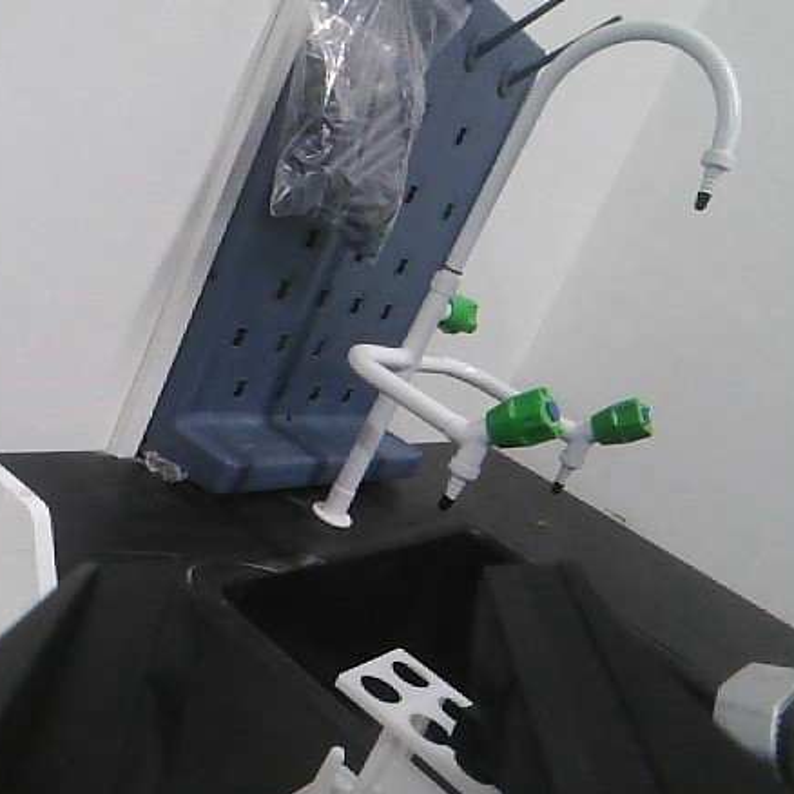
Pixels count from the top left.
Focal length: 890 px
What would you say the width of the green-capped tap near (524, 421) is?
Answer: 5.4 cm.
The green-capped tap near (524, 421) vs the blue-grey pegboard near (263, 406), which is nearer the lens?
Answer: The green-capped tap.
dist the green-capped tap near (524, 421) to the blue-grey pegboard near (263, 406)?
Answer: 35.6 cm.
